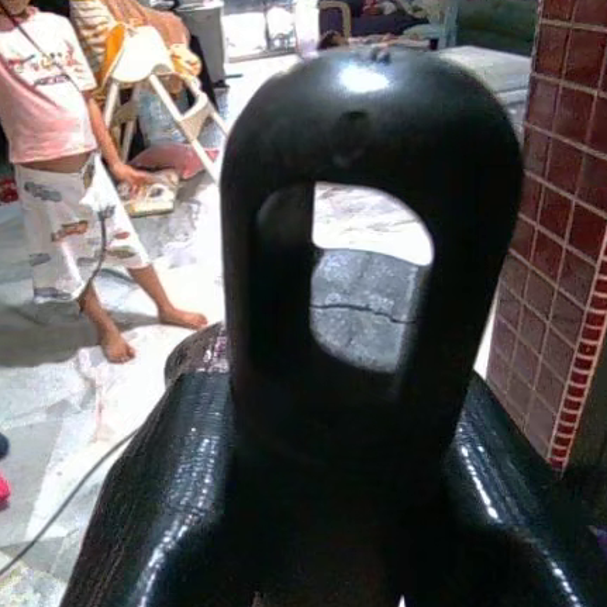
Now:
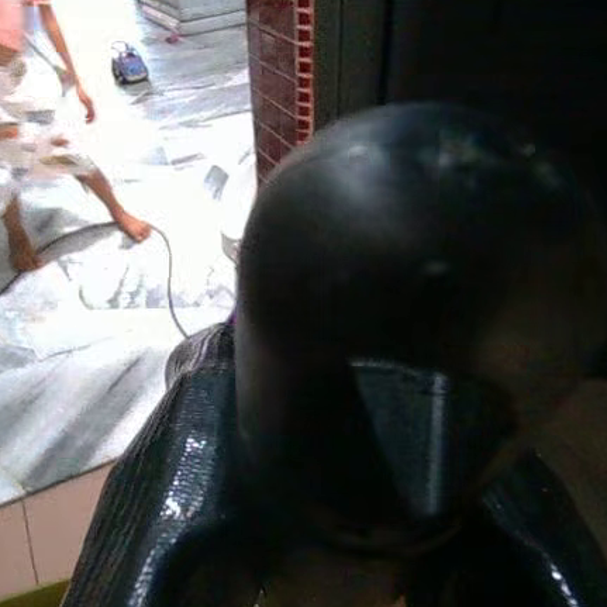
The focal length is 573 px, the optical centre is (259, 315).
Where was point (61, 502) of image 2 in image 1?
out of view
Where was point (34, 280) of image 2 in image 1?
hidden
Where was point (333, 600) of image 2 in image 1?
on the gripper
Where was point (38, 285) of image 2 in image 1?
hidden
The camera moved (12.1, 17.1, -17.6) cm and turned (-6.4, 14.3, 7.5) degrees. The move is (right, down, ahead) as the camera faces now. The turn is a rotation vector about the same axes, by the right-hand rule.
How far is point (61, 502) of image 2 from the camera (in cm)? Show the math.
Match in image 1: out of view, so can't triangulate
Depth by eye: about 96.5 cm
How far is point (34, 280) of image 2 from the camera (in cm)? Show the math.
Match in image 1: hidden, so can't triangulate
Depth by eye: about 143.2 cm
